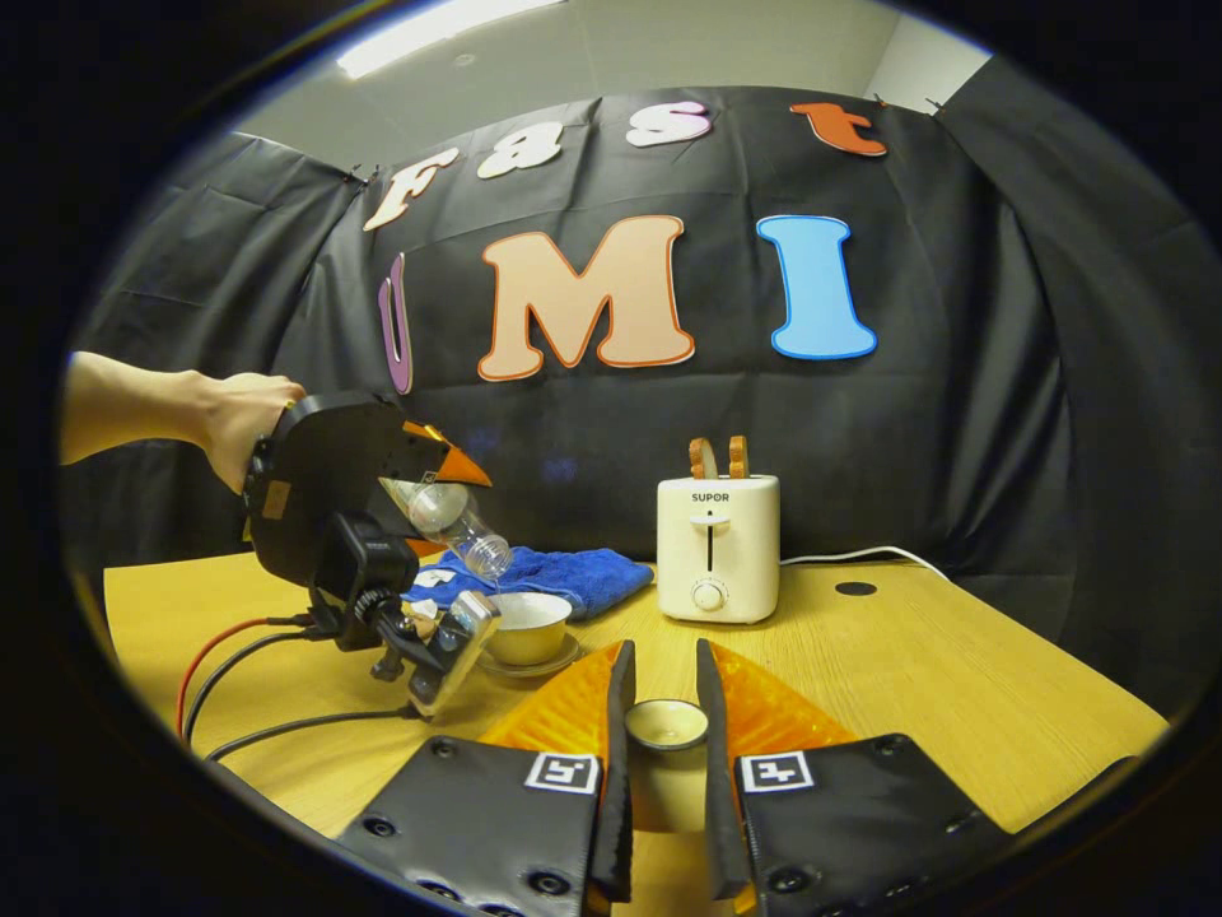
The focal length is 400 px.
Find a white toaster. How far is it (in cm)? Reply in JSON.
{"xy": [717, 511], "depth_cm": 39.7}
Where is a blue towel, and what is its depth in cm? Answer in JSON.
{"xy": [593, 577], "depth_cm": 46.2}
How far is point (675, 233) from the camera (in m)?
0.590
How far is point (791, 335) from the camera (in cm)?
58.2
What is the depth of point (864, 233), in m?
0.535
